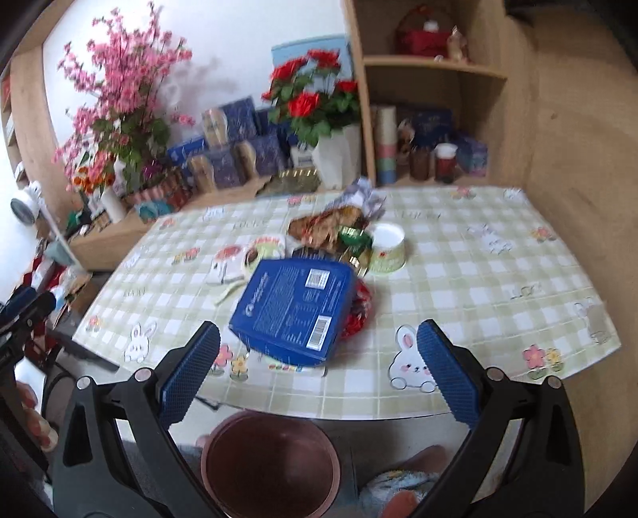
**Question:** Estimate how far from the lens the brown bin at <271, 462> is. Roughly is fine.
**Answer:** 0.43m

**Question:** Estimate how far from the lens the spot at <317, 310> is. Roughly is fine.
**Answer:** 0.28m

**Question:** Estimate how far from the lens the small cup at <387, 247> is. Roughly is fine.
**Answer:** 0.37m

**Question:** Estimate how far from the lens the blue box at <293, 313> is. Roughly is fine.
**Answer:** 0.29m

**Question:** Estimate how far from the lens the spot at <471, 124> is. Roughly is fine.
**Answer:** 0.67m

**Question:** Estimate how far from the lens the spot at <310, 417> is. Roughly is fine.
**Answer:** 0.24m

